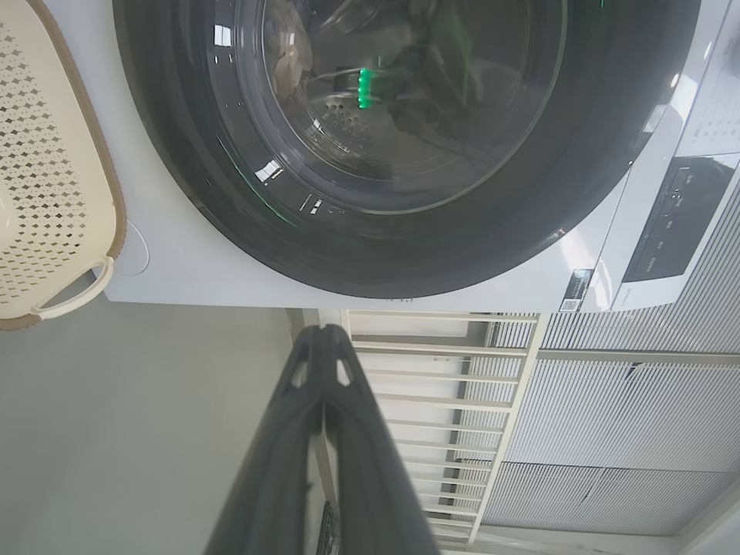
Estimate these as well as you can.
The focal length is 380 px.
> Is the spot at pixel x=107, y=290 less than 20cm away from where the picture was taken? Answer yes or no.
No.
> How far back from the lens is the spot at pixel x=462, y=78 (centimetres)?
The depth is 35.2cm.
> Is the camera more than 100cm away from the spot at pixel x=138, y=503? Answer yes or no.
No.
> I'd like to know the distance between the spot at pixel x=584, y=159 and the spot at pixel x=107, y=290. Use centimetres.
approx 61.0cm
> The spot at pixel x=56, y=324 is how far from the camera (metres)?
I'd say 0.453m.
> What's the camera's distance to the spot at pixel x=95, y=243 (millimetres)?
The camera is 404mm from the spot at pixel x=95, y=243.
